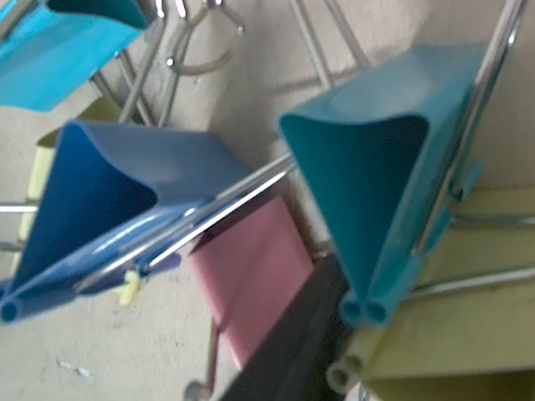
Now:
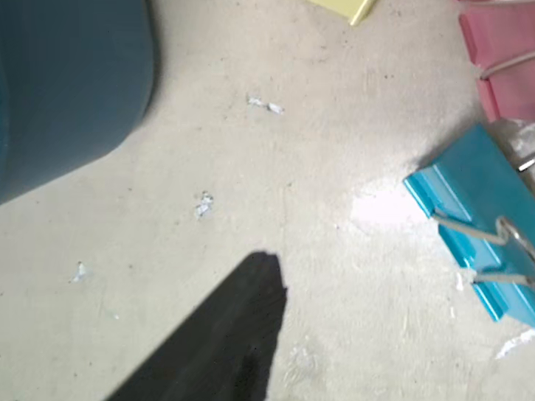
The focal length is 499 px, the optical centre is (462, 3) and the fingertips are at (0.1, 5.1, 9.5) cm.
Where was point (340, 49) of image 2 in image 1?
[130, 315]
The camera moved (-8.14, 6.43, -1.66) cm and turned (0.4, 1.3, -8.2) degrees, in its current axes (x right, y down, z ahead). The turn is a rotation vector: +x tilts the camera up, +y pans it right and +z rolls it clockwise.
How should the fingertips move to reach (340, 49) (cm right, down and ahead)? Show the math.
In image 1: (130, 315)
Lens distortion: small
With the camera's turn undone = (130, 315) rotated by (-0.4, -1.3, 8.2) degrees = (69, 273)
Parallax in x = 69 − 340 = -271 px
Pixels from centre = 69 − 462 = -393 px
Depth = (focal length × move right − pixels from centre × move ahead) ÷ parallax = (499 × (-8.14) − (-393) × (-1.66)) ÷ (-271) = (-4061.86 − 652.38) ÷ (-271) = -4714.24 ÷ (-271) = 17.4 cm
Right of the camera = (x − centre x) × depth ÷ focal length = (340 − 462) × 17.4 ÷ 499 = -4.3 cm
Down from the camera = (y − centre y) × depth ÷ focal length = (49 − 3) × 17.4 ÷ 499 = 1.6 cm
From the fingertips = (right, down, depth) − fingertips = (-4.3, 1.6, 17.4) − (0.1, 5.1, 9.5) = (-4.4, -3.5, 7.9) cm
Between the fingers? no
